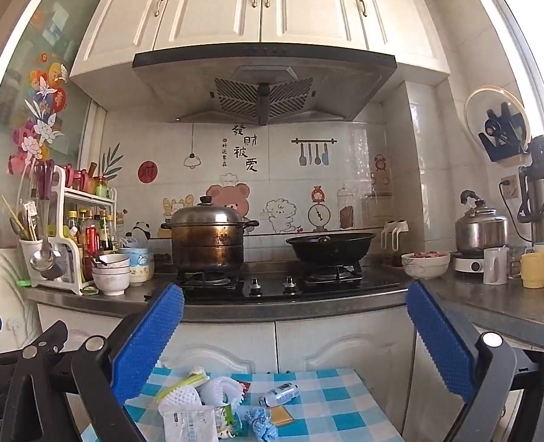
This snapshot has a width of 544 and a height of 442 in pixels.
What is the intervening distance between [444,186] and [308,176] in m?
0.620

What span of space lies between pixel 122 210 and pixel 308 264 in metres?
0.913

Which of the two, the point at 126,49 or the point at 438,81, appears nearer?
the point at 126,49

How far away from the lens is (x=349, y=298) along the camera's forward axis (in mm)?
671

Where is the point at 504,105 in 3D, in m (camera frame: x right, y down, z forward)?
(0.859, -0.424, 0.684)

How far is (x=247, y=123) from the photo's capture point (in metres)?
1.240

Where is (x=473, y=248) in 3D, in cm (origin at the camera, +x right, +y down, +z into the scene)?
(63.0, 9.7, 69.7)

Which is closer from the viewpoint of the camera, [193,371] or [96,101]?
[193,371]

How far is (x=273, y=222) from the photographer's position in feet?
4.028

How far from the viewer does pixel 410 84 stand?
3.327ft

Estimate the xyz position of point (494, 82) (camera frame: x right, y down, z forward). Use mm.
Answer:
(906, -568, 745)

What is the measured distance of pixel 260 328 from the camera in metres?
0.684

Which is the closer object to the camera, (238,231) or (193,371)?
(193,371)

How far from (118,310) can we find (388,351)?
0.774 meters

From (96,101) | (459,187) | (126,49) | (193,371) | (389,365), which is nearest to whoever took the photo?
(193,371)

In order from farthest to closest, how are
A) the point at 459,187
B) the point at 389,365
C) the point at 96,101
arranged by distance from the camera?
the point at 96,101 → the point at 459,187 → the point at 389,365

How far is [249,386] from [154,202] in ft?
3.028

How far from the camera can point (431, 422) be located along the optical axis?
53.5 cm

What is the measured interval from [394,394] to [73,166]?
159.6cm

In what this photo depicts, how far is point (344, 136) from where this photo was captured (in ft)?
4.136

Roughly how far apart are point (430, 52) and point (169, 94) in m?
1.129

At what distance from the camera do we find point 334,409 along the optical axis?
48.2cm

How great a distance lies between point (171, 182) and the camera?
1.214m
